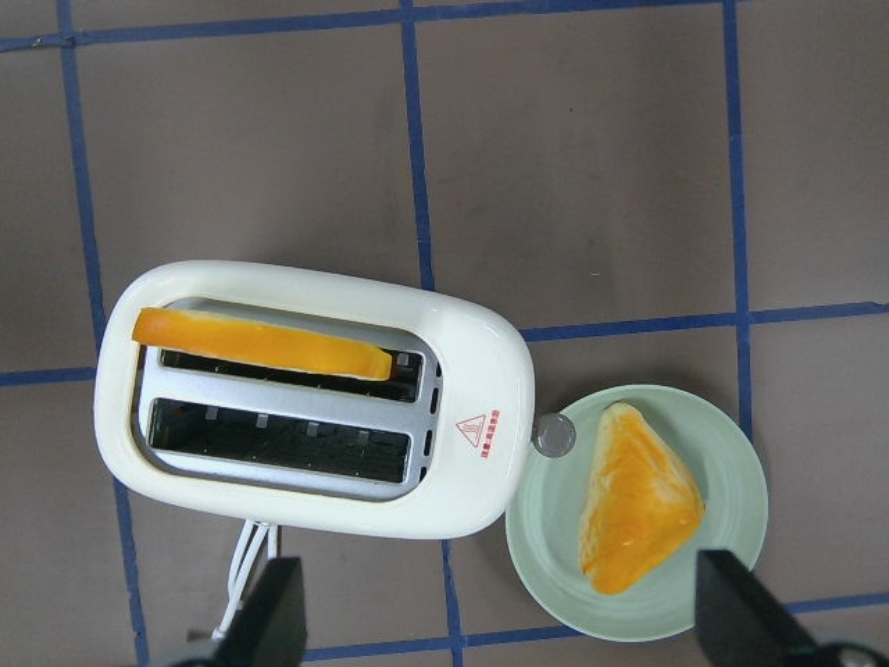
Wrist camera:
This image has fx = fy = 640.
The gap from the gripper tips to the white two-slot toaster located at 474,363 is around 17.1 centimetres.
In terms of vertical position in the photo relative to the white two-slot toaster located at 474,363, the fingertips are further down.
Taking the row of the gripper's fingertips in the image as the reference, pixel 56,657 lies below it.
